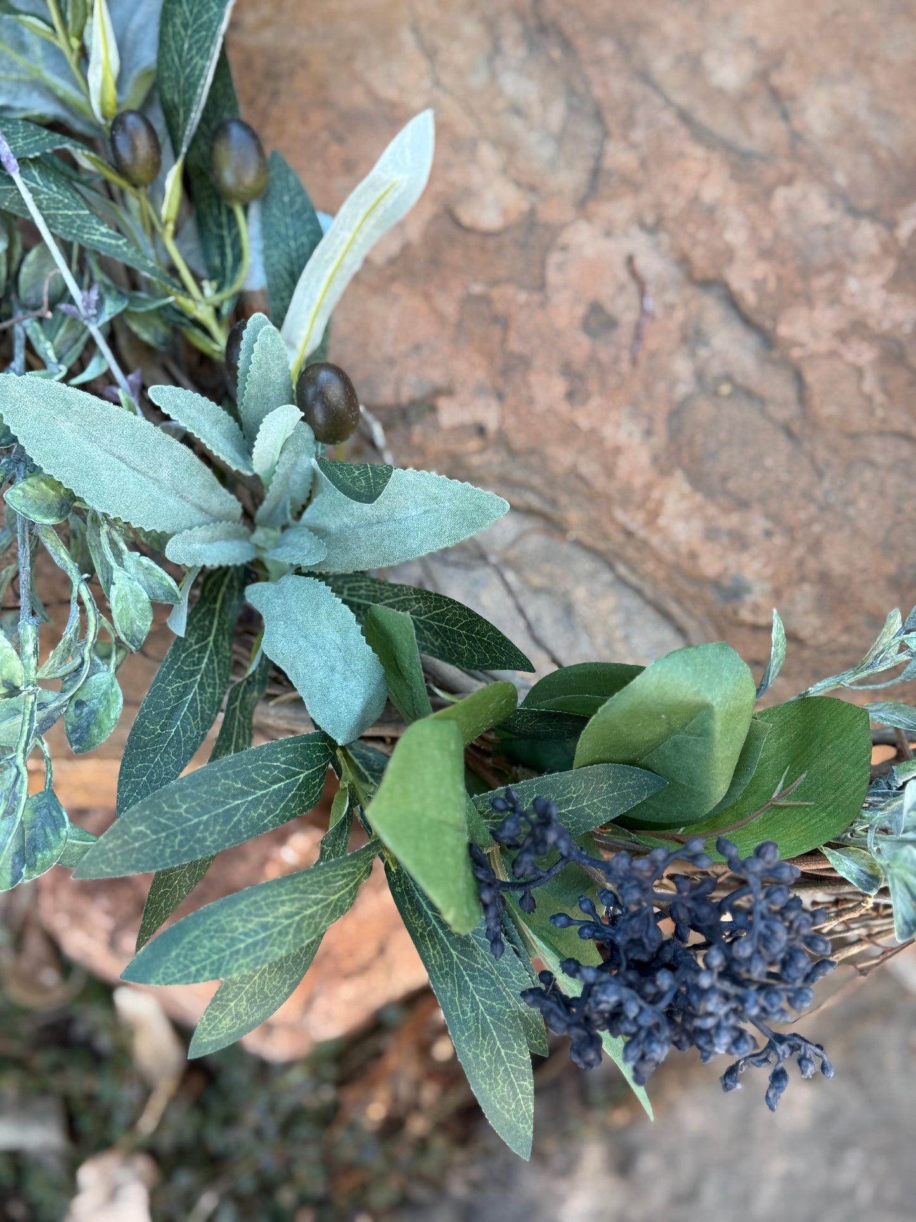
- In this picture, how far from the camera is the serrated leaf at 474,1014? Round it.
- 0.35 meters
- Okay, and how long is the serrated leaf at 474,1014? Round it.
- 0.07 meters
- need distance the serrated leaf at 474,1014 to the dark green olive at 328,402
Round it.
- 0.16 meters
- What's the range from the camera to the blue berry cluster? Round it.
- 0.31 meters
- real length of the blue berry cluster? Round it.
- 0.09 meters
